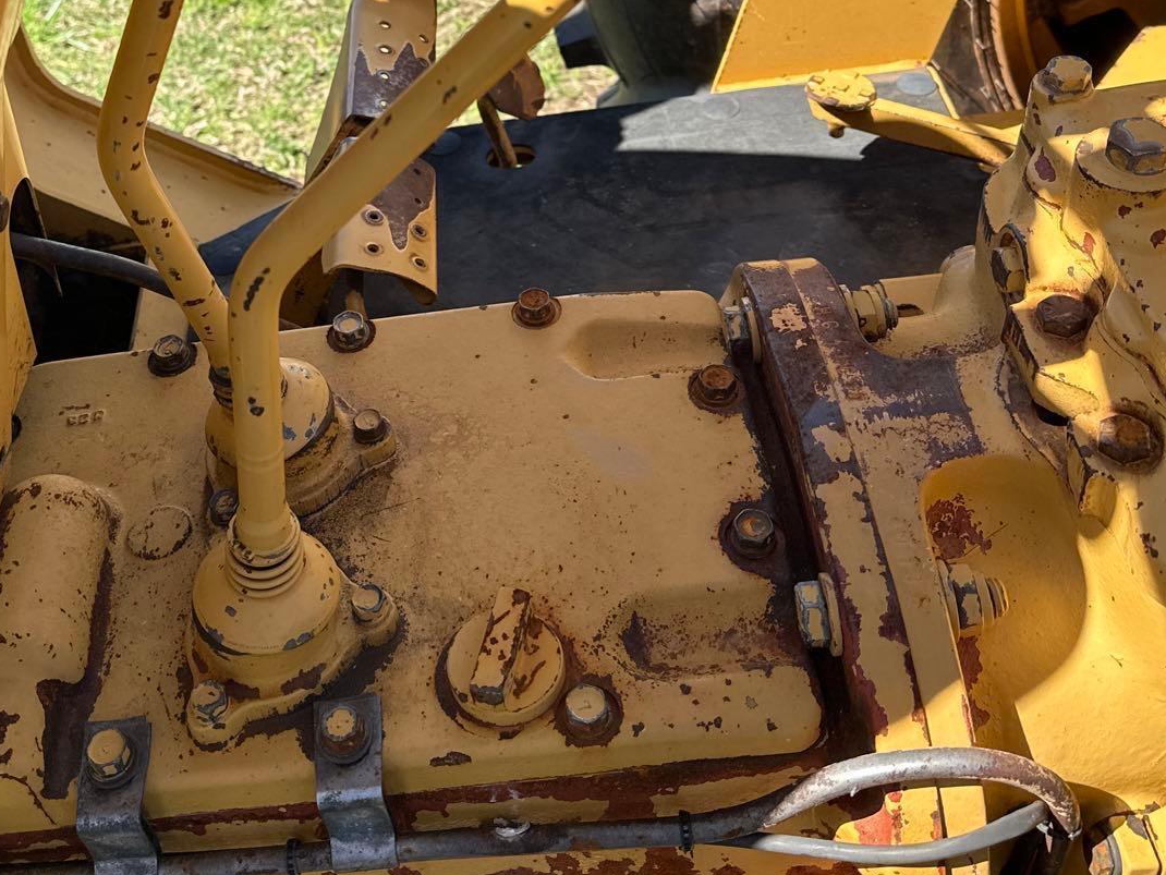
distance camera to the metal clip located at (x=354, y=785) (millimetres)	834
